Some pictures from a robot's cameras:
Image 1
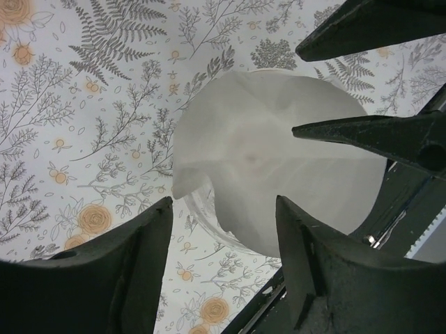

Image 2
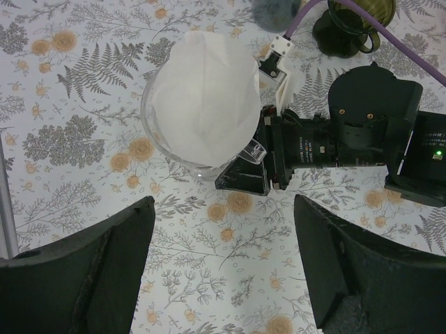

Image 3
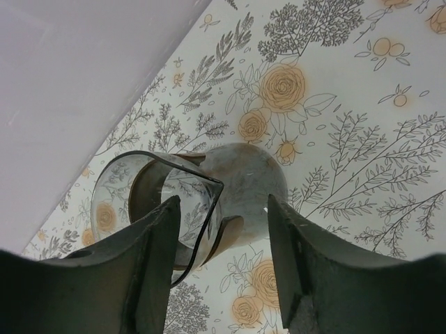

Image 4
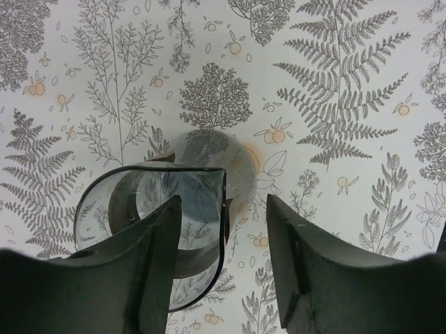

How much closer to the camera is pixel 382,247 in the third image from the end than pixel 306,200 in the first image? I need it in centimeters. 8.6 cm
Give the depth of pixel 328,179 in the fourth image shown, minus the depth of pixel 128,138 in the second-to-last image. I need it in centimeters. -8.0 cm
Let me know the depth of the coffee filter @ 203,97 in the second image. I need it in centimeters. About 22.7 cm
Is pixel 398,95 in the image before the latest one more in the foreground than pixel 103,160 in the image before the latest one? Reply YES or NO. YES
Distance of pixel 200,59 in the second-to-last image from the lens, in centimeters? About 26.7 cm
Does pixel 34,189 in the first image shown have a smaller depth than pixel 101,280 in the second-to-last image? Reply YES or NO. NO
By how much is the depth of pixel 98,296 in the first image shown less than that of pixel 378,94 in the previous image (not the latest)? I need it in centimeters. 13.7 cm
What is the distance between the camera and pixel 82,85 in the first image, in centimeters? About 32.5 cm
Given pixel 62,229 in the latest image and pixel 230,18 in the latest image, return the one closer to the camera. Pixel 230,18 in the latest image
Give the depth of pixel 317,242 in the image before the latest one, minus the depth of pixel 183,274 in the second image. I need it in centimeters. -33.4 cm
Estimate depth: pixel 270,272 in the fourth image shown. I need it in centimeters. About 25.6 cm
